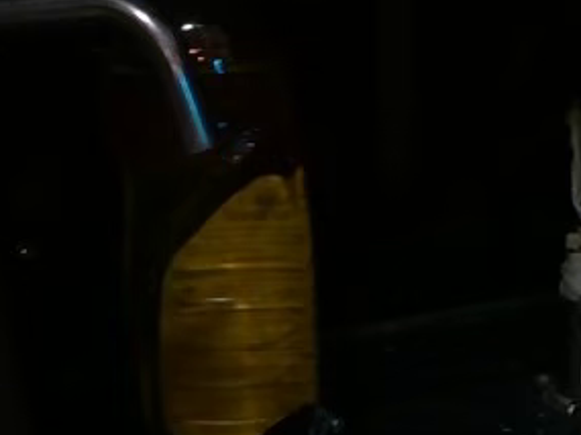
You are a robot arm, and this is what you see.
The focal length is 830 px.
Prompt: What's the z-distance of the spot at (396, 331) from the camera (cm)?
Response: 45.6 centimetres

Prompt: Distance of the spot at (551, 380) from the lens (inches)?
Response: 18.0 inches

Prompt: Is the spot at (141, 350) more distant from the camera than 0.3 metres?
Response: yes

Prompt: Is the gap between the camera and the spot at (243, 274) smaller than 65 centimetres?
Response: yes

